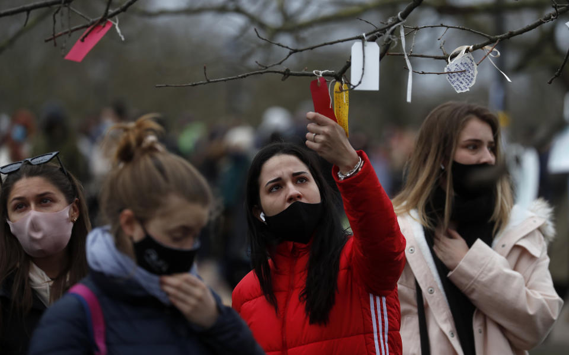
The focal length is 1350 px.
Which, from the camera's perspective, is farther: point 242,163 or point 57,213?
point 242,163

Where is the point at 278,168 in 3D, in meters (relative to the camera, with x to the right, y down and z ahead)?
(-0.03, -0.04, 5.73)

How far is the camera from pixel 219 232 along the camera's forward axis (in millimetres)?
17453

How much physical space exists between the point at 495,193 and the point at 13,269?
2.66 m

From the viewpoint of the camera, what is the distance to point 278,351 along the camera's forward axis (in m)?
5.33

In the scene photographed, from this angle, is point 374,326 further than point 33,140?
No

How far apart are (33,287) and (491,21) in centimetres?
1686

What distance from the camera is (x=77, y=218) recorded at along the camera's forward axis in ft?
18.7

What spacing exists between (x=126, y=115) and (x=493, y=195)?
10.8 meters

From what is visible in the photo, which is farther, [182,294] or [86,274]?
[86,274]

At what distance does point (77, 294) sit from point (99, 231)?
28 cm

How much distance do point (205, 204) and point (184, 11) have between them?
699 centimetres

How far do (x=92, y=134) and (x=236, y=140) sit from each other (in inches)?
121

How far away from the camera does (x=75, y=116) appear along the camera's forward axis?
131 ft

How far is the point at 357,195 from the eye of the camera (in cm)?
485

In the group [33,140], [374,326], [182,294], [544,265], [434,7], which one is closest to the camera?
[182,294]

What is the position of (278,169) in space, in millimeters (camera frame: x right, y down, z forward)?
(-24, -33, 5711)

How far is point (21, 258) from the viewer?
5.53 metres

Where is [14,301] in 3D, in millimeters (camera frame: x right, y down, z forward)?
(-1048, 481, 5242)

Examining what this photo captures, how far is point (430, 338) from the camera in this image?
6410 mm

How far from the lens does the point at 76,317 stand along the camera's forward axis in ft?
12.9

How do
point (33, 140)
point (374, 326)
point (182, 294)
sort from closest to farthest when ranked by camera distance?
point (182, 294), point (374, 326), point (33, 140)

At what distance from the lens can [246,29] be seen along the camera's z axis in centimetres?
1030
